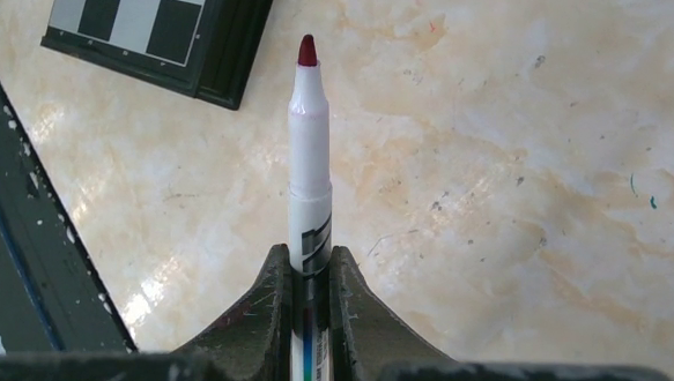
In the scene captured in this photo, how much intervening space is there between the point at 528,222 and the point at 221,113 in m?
0.20

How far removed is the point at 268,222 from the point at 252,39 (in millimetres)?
112

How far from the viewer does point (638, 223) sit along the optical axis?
21.2cm

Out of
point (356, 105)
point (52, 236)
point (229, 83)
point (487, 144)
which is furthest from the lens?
point (52, 236)

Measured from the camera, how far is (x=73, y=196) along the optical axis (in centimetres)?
38.0

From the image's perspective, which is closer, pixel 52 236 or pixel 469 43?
pixel 469 43

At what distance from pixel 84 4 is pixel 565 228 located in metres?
0.32

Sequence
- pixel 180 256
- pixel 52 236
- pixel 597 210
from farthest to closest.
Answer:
pixel 52 236, pixel 180 256, pixel 597 210

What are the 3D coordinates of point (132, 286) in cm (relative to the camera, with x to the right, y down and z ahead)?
(-14.2, 6.7, 34.5)

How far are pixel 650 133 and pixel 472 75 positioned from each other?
0.268ft

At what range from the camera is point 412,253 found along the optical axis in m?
0.26

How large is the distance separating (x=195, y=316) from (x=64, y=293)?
13.1 cm

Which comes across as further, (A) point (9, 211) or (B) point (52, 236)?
(A) point (9, 211)

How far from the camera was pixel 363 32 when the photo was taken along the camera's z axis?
0.28m

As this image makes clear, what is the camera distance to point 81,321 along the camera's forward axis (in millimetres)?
364

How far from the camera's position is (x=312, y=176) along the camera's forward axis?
0.11 meters

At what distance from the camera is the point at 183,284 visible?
32.4 centimetres

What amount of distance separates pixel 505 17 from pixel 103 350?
0.34m

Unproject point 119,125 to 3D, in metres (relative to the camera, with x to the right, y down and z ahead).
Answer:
(-0.159, -0.048, 0.362)

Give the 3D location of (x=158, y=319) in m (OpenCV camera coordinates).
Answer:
(-0.119, 0.086, 0.332)

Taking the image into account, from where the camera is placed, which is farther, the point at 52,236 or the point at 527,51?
the point at 52,236

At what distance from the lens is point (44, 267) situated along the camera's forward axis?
0.39 metres

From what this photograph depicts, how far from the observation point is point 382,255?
26.3 cm
